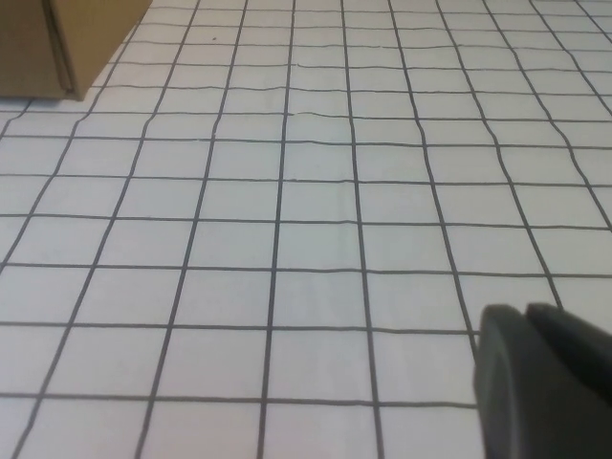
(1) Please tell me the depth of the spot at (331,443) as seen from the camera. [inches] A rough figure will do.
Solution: 9 in
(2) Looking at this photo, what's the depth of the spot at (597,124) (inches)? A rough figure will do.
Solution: 16 in
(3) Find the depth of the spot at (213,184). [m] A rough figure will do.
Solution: 0.36 m
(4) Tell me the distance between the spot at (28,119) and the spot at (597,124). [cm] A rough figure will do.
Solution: 41 cm
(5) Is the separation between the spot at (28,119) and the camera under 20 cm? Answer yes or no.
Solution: no
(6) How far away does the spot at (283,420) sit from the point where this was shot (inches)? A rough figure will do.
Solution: 9 in
